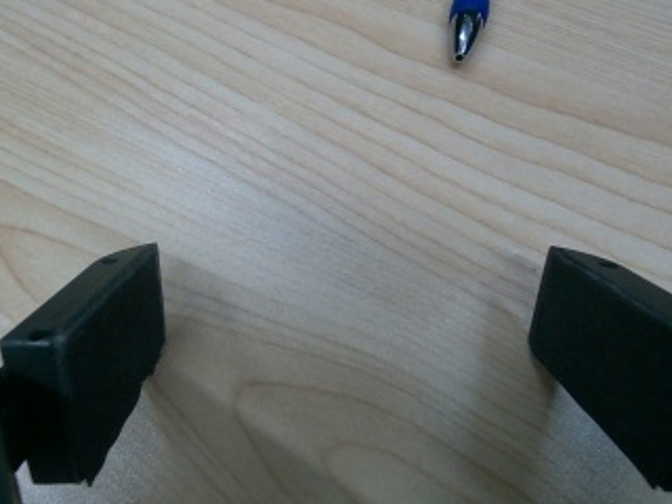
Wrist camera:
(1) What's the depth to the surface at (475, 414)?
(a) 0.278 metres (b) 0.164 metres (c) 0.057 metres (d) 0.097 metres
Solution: (d)
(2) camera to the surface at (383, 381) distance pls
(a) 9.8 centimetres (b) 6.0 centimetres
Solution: (a)
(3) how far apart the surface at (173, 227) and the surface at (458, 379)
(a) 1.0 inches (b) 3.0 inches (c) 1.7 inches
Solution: (b)
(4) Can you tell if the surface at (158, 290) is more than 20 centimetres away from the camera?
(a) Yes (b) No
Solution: (b)
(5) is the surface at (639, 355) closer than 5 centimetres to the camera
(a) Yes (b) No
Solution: (b)
